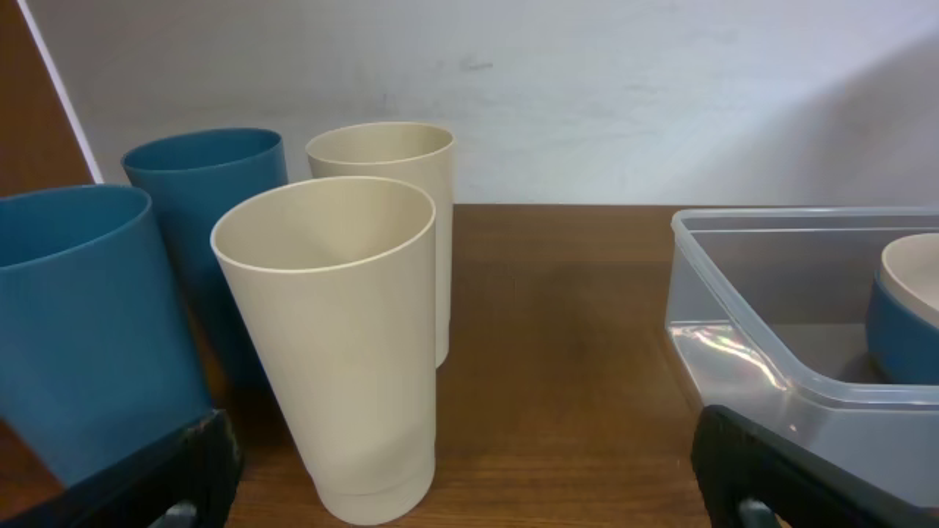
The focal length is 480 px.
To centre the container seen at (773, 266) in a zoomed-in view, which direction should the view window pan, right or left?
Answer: Right.
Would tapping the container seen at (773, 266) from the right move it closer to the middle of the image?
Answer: Yes.
